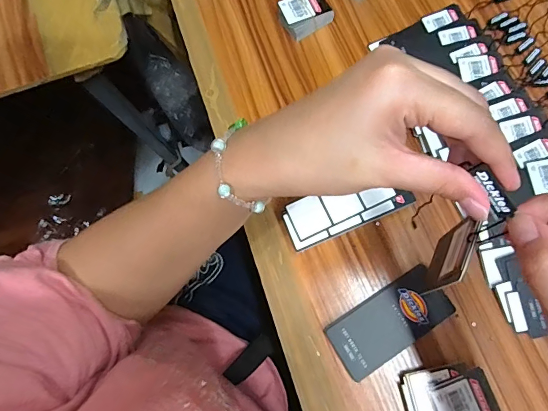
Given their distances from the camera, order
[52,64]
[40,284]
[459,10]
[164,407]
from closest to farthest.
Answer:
[164,407], [40,284], [459,10], [52,64]

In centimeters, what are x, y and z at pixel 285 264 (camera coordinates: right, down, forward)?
(1.2, 5.6, 38.0)

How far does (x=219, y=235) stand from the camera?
0.818 ft

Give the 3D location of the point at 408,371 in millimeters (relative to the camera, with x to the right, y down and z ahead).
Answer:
(118, 143, 342)

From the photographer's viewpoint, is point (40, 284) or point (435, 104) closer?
point (435, 104)

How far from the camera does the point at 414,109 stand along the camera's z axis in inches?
6.04

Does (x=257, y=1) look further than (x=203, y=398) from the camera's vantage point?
Yes

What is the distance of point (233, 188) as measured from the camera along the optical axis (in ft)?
0.669

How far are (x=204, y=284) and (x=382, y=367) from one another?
22.9 cm

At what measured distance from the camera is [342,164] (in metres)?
0.174

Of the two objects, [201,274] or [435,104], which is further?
[201,274]

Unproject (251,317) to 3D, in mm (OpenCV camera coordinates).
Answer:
(-24, 132, 483)

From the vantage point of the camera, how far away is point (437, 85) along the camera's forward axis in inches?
5.97

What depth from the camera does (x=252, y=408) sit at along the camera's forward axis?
36.0cm

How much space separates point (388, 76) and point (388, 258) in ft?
0.826

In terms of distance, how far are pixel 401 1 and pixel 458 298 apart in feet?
1.127

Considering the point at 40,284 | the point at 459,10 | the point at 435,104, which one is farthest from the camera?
the point at 459,10

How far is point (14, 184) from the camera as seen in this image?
59.95 inches

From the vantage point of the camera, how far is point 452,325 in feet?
1.146

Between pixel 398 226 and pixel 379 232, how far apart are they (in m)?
0.020

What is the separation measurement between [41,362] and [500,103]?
1.409ft

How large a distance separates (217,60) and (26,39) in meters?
0.232

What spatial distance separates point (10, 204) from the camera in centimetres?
155.4
